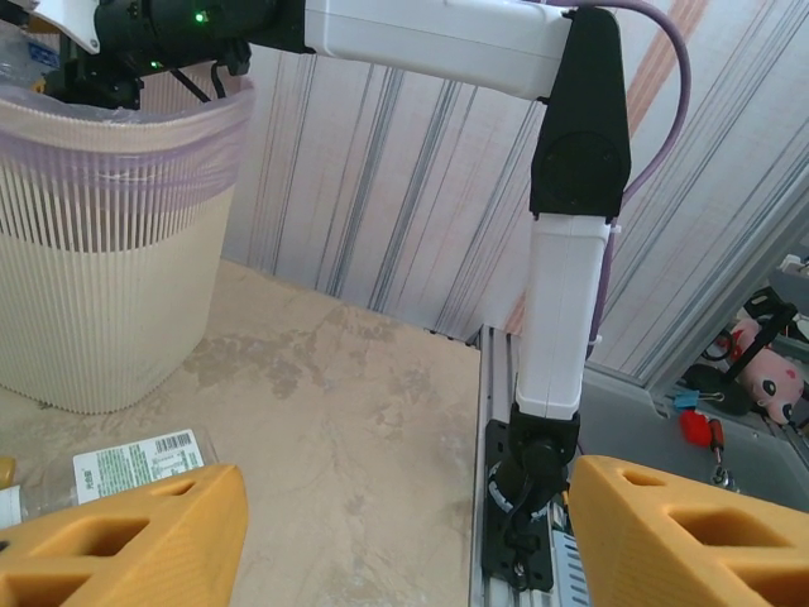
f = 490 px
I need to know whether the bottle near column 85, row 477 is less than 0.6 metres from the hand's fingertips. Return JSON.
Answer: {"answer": true}
